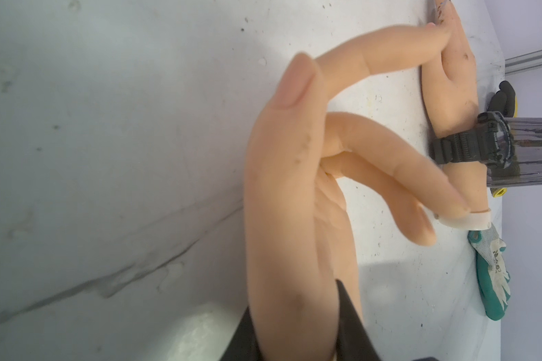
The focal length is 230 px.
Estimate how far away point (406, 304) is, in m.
0.22
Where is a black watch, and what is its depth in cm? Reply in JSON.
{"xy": [483, 144], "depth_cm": 21.7}
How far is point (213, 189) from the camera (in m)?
0.10
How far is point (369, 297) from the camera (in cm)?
17.7
